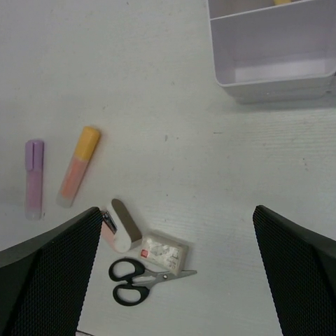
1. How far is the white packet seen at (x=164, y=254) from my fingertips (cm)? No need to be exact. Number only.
18
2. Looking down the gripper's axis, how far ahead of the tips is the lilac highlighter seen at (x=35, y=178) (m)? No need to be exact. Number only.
0.17
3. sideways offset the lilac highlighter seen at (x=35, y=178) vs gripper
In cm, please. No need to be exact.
left: 21
